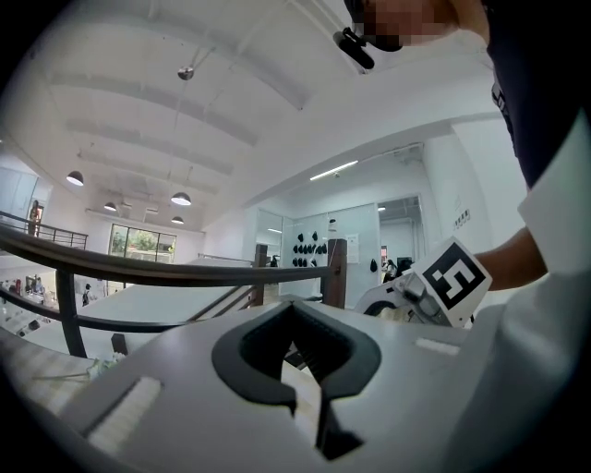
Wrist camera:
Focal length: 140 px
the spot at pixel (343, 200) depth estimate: 312 centimetres
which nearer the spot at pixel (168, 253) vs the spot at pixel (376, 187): The spot at pixel (376, 187)
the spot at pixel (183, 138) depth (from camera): 220 centimetres
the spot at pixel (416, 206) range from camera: 378 centimetres
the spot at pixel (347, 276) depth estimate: 283 centimetres
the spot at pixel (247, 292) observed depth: 202 centimetres
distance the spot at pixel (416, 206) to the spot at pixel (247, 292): 564 centimetres
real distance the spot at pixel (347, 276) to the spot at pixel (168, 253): 607 centimetres
